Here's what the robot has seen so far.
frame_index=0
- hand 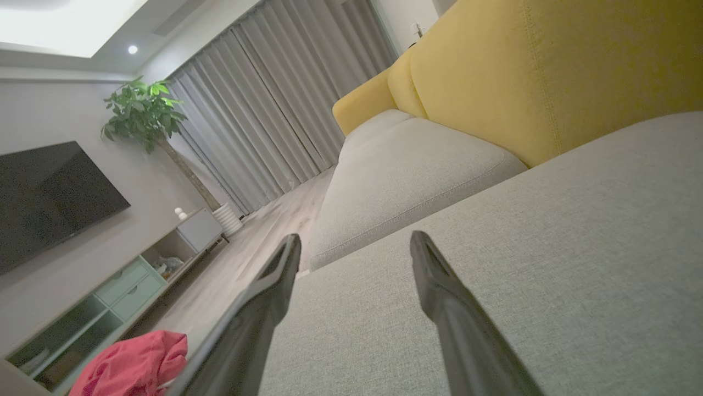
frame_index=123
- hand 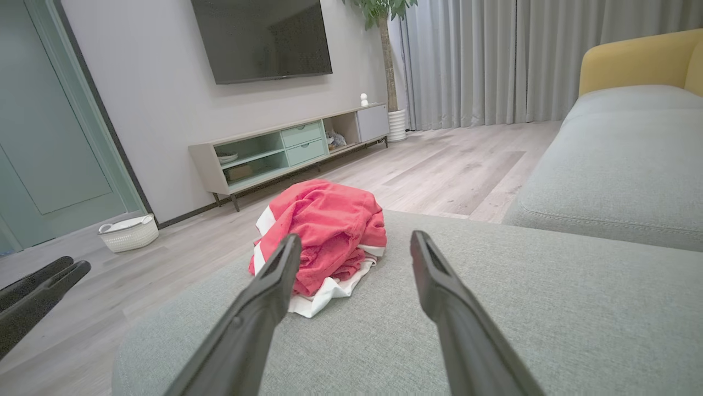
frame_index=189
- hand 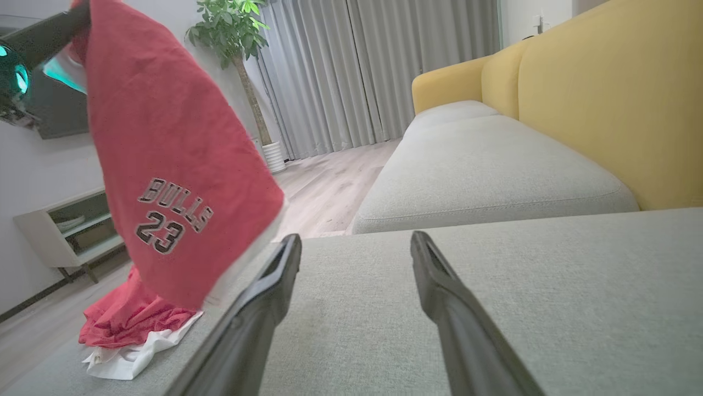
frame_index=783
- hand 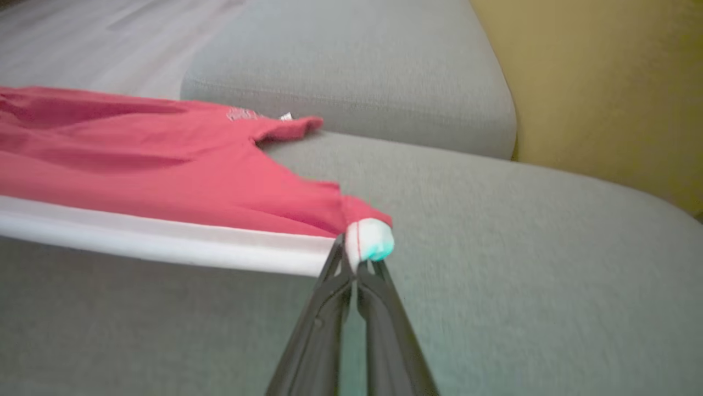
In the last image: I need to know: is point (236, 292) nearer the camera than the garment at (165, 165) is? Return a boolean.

true

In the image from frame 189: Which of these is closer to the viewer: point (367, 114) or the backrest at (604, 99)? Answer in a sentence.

The backrest at (604, 99) sits closer.

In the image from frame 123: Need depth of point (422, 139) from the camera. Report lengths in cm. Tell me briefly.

Approximately 328 centimetres.

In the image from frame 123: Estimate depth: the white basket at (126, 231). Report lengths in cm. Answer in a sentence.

It's 166 centimetres away.

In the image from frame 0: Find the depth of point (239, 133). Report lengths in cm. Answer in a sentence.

It's 369 centimetres away.

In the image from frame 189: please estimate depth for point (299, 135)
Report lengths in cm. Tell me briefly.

Around 400 centimetres.

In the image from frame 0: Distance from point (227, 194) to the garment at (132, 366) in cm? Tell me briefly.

approx 401 centimetres

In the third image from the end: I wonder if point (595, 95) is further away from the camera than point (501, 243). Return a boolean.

true

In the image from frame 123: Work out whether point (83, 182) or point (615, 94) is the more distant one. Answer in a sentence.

Point (83, 182) is farther.

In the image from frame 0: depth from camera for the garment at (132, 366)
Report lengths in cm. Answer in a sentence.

Its depth is about 37 centimetres.

